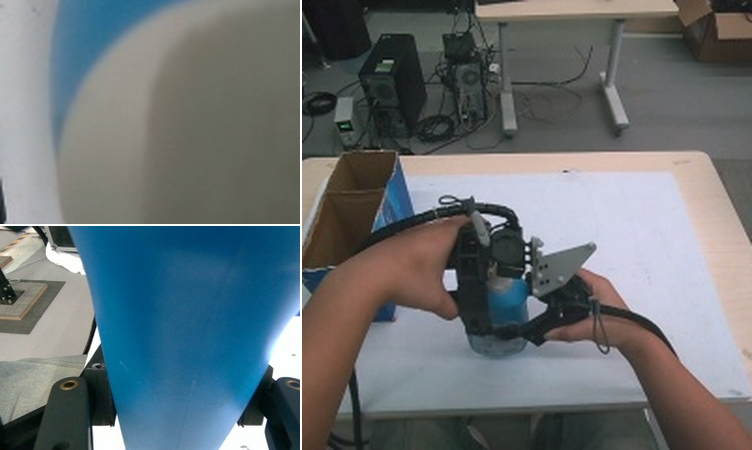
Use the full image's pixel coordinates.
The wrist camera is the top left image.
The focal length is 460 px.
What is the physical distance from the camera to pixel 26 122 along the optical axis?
0.914 ft

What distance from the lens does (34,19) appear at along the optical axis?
0.859ft

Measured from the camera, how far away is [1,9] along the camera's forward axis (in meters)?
0.262

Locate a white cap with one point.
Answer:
(246, 172)

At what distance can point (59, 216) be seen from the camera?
294 millimetres
